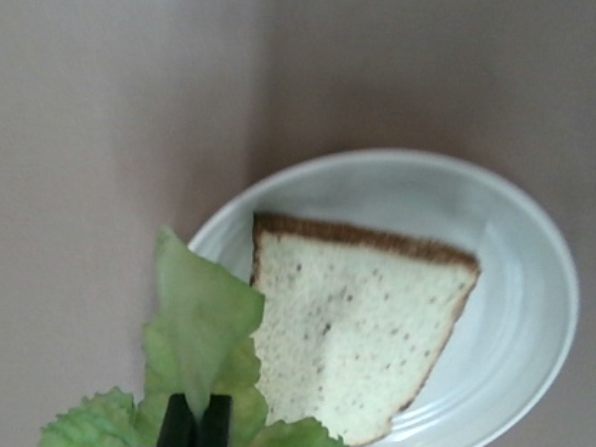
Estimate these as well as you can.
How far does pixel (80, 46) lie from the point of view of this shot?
0.225 metres
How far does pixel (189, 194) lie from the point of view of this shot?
0.259 metres
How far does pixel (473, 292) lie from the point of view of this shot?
0.289 metres
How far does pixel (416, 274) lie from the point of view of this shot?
0.269 metres
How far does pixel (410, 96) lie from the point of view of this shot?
0.245 metres
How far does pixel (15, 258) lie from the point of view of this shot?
0.269 metres
